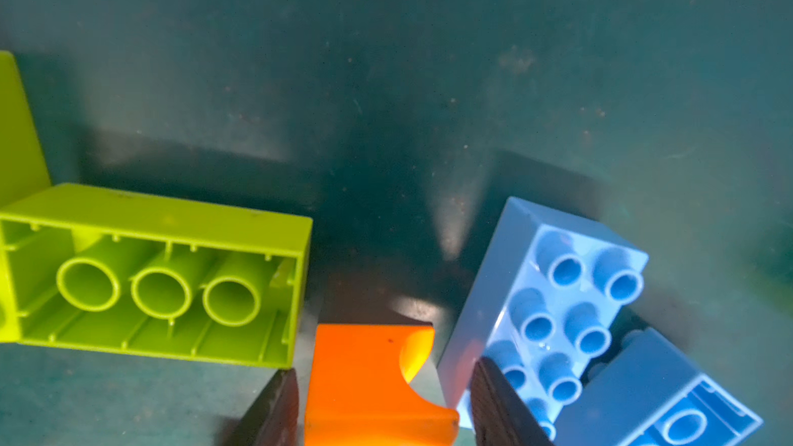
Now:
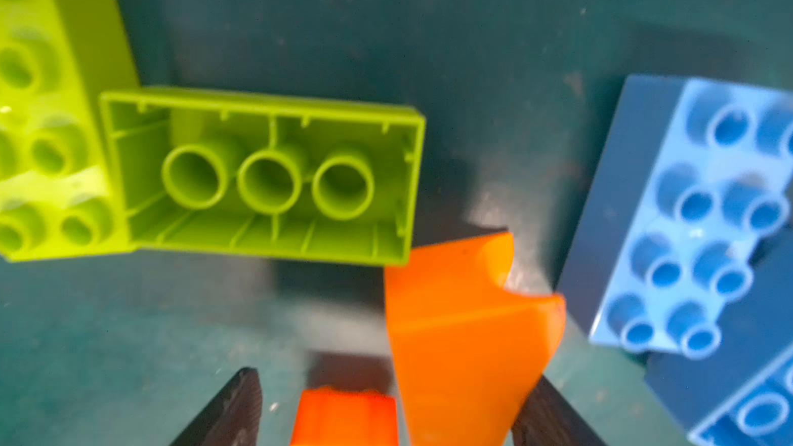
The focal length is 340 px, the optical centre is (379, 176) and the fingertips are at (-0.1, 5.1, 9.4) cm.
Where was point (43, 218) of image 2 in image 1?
out of view
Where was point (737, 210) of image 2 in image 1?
[573, 333]
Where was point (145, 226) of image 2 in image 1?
[38, 322]
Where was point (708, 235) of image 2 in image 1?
[550, 349]
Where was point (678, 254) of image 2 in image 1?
[525, 363]
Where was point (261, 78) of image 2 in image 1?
[170, 176]
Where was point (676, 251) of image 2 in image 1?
[523, 361]
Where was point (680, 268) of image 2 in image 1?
[525, 375]
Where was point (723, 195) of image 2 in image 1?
[564, 318]
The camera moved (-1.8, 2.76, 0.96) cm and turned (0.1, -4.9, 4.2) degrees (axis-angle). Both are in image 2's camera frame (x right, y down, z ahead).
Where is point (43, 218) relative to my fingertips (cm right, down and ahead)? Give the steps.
Match in image 1: out of view, so can't triangulate
Depth by eye: about 7.8 cm
Right of the camera = (x - centre x) * depth / focal length = (43 - 379) * 7.8 / 340 = -7.7 cm
Down from the camera = (y - centre y) * depth / focal length = (218 - 176) * 7.8 / 340 = 1.0 cm
Offset = (right, down, depth) - fingertips = (-7.7, 1.0, 7.8) - (-0.1, 5.1, 9.4) = (-7.6, -4.1, -1.6) cm
Between the fingers? no
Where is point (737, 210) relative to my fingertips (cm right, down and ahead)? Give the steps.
Match in image 1: (573, 333)
Lens distortion: small, but non-square pixels can throw off triangulation
Depth by eye: about 7.6 cm
Right of the camera = (x - centre x) * depth / focal length = (737 - 379) * 7.6 / 340 = 8.0 cm
Down from the camera = (y - centre y) * depth / focal length = (210 - 176) * 7.6 / 340 = 0.8 cm
Offset = (right, down, depth) - fingertips = (8.0, 0.8, 7.6) - (-0.1, 5.1, 9.4) = (8.1, -4.3, -1.8) cm
Between the fingers? no
